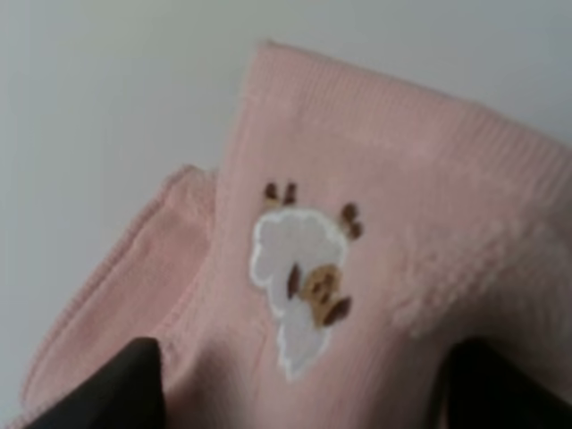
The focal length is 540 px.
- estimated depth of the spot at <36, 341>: 7.4 inches.
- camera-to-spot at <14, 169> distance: 7.8 inches.
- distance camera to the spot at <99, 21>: 7.8 inches.
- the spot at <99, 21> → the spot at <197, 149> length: 2.5 inches.
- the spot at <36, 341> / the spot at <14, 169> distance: 2.5 inches.
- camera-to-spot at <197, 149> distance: 7.2 inches.
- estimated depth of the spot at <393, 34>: 6.7 inches.
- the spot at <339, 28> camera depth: 6.9 inches.
